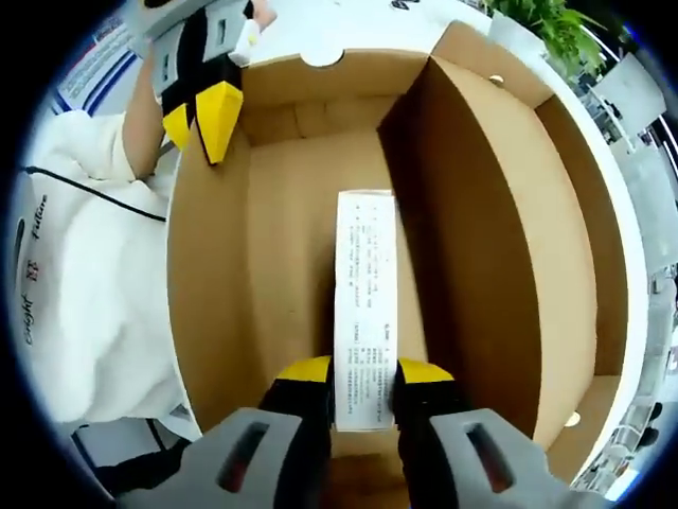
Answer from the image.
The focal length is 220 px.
Q: How wide does the small white carton measure (mm)?
A: 27
Q: Taking depth into account, what's the distance between the small white carton at pixel column 363, row 297 and the shoe box at pixel column 211, row 276 (mm)?
A: 86
